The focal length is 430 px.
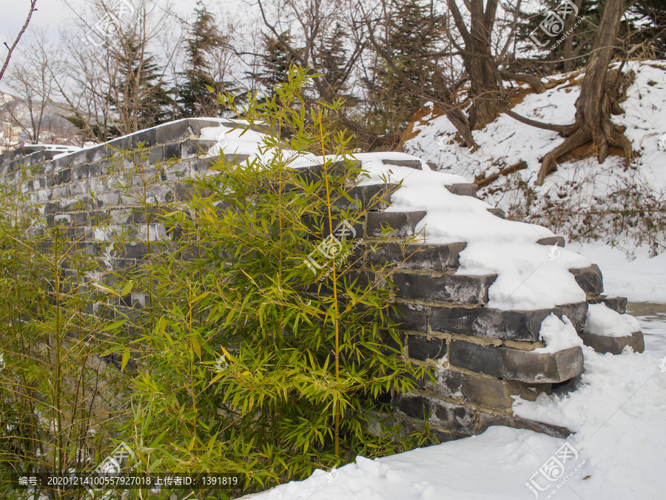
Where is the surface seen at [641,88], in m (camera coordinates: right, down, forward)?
(4.55, -2.38, 6.34)

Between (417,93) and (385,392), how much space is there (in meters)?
6.26

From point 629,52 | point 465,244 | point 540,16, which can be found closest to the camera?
point 465,244

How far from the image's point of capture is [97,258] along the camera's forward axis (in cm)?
423

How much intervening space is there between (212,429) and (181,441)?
19 centimetres

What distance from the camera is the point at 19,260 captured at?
11.1 feet

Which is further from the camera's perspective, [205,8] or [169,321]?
[205,8]

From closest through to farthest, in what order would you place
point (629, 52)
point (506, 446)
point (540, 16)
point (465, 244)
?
point (506, 446), point (465, 244), point (629, 52), point (540, 16)

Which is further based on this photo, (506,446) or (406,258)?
(406,258)

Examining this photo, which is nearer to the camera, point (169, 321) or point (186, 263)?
point (169, 321)

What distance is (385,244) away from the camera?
218 cm

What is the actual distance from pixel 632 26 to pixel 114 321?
13403mm

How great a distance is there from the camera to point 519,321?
5.89 ft

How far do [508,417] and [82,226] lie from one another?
4.73 m

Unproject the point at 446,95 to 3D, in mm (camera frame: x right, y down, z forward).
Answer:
(2079, -2831, 7883)

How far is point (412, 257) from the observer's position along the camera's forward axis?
6.84 feet

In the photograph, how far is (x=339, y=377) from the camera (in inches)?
72.9

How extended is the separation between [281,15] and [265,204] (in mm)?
9527

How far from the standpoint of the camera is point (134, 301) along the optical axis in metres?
3.91

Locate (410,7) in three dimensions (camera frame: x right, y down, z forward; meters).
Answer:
(1.45, -4.53, 8.07)

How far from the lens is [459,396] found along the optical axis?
1977 millimetres

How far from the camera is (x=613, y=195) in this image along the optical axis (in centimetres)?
565

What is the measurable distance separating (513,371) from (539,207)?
5104 mm
